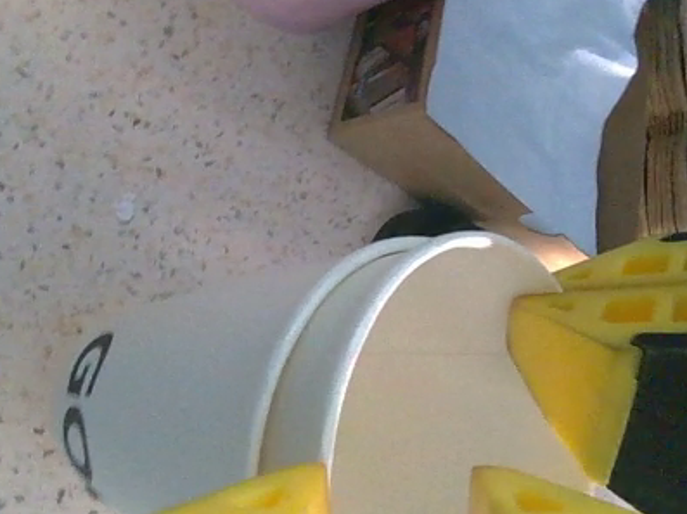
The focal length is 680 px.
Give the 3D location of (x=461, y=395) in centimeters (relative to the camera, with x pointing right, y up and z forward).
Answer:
(3.0, -3.5, 16.7)

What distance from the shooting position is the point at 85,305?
227mm

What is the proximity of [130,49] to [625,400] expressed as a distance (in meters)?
0.20

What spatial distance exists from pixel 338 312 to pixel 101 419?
0.09 metres

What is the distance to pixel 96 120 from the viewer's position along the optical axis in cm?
23.4

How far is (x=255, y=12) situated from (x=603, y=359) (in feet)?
0.72

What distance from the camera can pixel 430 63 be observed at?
0.908ft

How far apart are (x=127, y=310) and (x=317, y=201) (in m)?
0.10

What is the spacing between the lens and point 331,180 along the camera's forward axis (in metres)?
0.31

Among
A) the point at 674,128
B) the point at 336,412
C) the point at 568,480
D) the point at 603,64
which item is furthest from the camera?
the point at 674,128

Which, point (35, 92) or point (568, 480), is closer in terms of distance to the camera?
point (568, 480)

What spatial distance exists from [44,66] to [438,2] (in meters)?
0.16

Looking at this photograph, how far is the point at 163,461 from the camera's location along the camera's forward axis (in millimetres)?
135

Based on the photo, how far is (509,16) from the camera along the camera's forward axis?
37.3 cm

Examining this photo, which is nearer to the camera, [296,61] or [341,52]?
[296,61]

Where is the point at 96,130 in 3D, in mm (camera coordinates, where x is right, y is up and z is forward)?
(-84, 43, 234)

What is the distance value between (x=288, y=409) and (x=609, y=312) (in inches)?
2.77

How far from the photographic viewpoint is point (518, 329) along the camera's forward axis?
0.15 meters

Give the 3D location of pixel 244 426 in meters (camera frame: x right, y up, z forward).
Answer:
(-0.016, -0.028, 0.111)

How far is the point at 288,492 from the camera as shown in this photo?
0.08m

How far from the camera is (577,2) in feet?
1.37

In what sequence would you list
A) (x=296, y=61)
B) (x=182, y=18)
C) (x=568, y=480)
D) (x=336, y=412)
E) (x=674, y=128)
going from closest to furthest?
(x=336, y=412)
(x=568, y=480)
(x=182, y=18)
(x=296, y=61)
(x=674, y=128)

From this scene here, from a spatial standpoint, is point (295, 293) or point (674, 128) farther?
point (674, 128)
